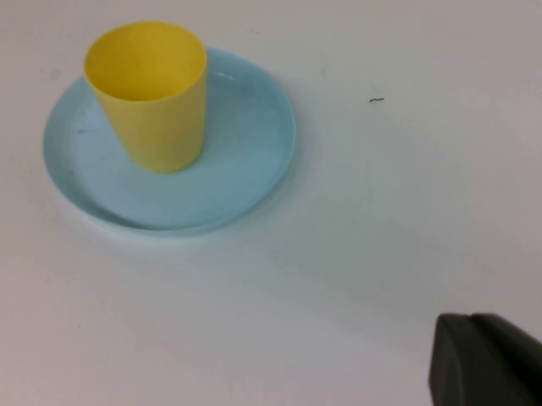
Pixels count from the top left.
how far apart pixel x=509, y=124 and pixel x=275, y=345
Give it in cm.
approx. 26.3 cm

Quick one: pixel x=509, y=124 or pixel x=148, y=251, which is farther out from the camera?
pixel x=509, y=124

What's the depth of the plate at pixel x=246, y=161 in this frame (cm)?
approx. 38.9 cm

Is pixel x=400, y=74 less than 96 cm out from the lens? Yes or no?
yes

